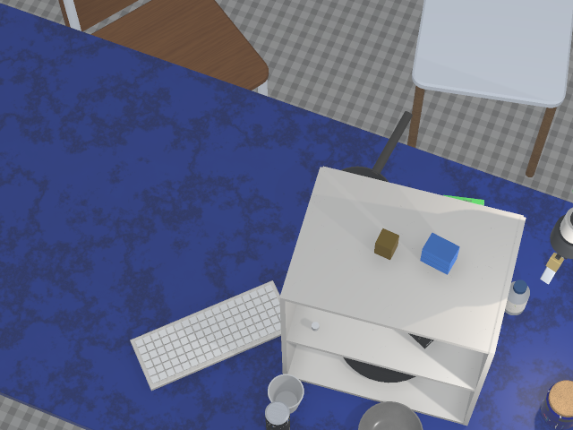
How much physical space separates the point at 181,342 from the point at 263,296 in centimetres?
21.9

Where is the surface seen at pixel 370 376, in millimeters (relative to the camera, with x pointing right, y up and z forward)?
(188, -363, 2971)

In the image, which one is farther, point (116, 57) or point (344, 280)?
point (116, 57)

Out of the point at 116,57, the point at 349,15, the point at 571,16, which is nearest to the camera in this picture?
the point at 116,57

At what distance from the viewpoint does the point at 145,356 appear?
3007mm

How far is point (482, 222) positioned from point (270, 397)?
0.634m

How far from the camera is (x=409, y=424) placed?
293.4cm

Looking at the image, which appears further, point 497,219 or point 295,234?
point 295,234

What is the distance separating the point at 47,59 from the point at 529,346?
1.402 m

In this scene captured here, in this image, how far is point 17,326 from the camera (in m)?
3.060

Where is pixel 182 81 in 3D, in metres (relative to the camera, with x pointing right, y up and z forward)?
(-0.264, 0.336, 3.344)

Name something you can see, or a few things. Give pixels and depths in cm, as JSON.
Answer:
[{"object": "keyboard", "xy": [209, 335], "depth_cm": 302.7}]

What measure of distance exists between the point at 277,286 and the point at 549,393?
670 millimetres

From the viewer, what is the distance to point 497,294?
2.579 metres

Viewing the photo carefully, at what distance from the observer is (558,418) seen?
113.22 inches

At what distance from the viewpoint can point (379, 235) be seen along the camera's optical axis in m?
2.637

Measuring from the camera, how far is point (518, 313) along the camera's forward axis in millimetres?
3055

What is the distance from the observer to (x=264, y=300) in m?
3.063
